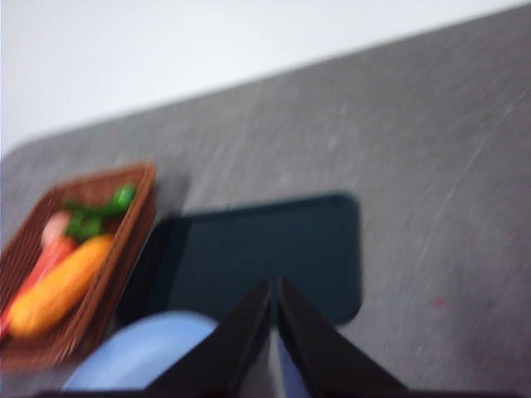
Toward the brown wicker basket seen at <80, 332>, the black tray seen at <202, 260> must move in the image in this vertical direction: down.
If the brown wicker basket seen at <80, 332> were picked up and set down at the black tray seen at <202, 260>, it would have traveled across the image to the right.
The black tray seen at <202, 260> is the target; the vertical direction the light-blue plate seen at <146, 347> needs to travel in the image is up.
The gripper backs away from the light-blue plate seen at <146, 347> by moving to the right.
